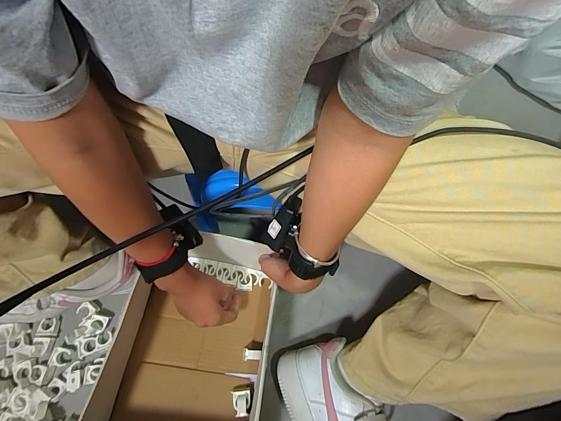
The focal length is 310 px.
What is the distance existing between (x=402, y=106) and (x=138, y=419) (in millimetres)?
550

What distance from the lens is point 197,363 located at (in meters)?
0.516

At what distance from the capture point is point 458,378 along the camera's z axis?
0.339m

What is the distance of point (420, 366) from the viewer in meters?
0.369

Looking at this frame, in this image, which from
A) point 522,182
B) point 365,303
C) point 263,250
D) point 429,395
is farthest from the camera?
point 365,303

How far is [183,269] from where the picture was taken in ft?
1.324

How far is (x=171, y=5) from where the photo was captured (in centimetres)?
16.2

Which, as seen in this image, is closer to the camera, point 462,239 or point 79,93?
point 79,93

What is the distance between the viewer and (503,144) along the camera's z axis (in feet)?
0.912

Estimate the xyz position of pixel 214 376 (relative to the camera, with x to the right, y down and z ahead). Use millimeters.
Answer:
(-104, 266, 509)

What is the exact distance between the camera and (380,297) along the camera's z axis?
1.849ft

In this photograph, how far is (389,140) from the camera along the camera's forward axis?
0.218m

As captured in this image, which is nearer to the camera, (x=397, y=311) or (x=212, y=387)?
(x=397, y=311)

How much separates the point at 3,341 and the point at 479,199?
707 mm

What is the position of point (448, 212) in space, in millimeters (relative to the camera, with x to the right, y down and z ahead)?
(158, 2, 285)

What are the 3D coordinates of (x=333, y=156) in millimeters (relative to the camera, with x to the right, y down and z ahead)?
(43, -44, 248)

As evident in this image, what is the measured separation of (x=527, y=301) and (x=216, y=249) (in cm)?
45.1

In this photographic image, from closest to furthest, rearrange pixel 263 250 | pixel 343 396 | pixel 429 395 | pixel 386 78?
pixel 386 78 < pixel 429 395 < pixel 343 396 < pixel 263 250

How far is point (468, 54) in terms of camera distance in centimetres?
14.8

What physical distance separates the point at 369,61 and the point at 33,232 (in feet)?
1.402

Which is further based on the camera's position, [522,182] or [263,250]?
[263,250]

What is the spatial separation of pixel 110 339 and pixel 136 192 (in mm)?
340

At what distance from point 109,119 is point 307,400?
41.7cm
